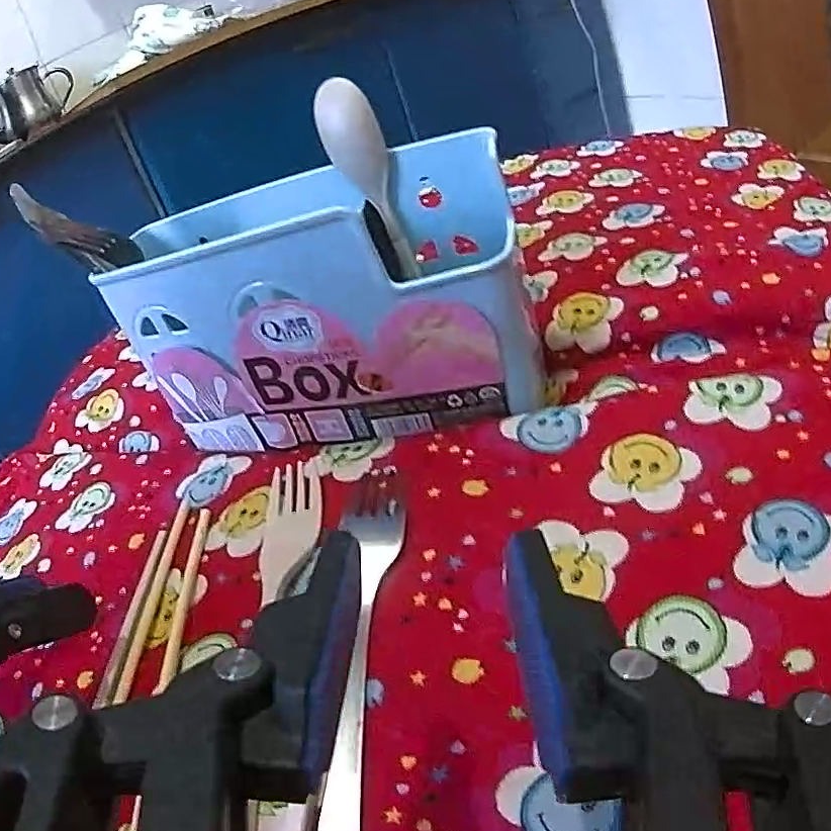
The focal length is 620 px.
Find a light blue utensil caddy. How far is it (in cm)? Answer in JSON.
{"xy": [251, 257], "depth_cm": 22.7}
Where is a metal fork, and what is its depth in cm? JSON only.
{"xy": [374, 518], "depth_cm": 22.5}
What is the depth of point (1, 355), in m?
0.66
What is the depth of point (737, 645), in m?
0.15
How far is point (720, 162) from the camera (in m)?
0.40
